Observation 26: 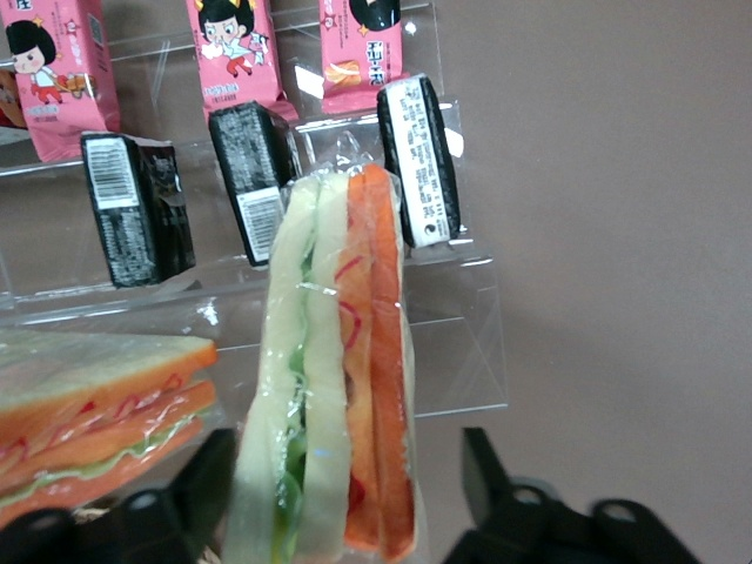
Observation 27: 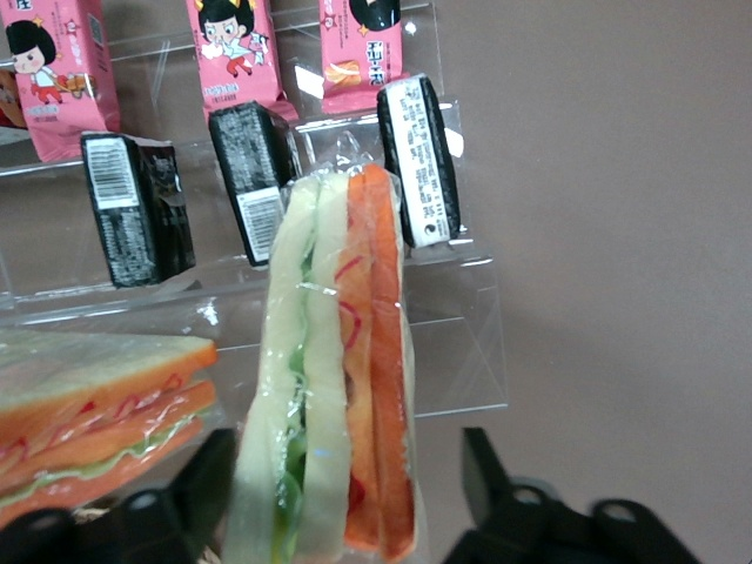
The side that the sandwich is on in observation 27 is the left.
